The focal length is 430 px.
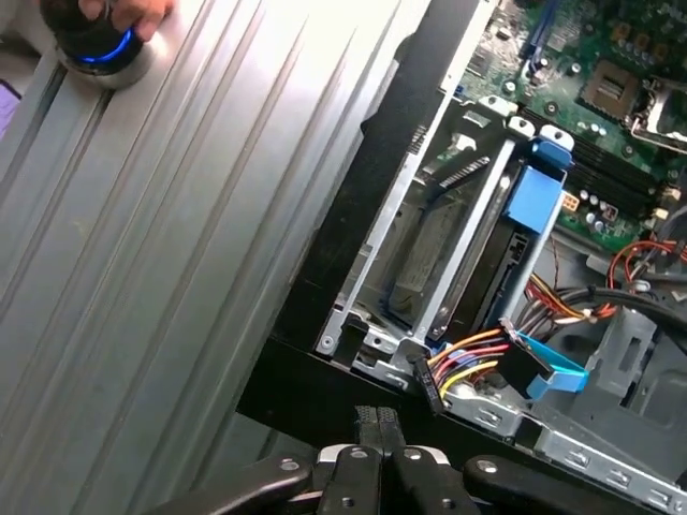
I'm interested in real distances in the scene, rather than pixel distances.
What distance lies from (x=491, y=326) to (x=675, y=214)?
10.33 inches

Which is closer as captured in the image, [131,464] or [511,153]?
[511,153]

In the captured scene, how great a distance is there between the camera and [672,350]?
0.339 m

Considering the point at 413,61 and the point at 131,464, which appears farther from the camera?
the point at 131,464

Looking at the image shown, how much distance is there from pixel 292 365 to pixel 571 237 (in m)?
0.285

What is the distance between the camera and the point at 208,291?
0.341 m

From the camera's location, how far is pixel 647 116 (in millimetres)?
342

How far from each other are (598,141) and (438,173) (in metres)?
0.150

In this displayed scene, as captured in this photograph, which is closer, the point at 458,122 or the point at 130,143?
the point at 458,122

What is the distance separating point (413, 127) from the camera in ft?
0.582

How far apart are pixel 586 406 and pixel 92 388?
0.394 metres

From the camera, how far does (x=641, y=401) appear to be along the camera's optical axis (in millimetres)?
344

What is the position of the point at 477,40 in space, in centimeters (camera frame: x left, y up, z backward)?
(-5.9, 9.8, -18.6)

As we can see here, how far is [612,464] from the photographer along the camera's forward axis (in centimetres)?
19.1

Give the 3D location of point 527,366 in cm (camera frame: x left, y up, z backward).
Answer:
(-6.4, -3.6, -14.6)

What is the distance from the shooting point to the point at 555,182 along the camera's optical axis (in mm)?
198

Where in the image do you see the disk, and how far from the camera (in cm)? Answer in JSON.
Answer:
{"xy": [531, 209], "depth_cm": 19.8}

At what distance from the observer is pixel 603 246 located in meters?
0.354
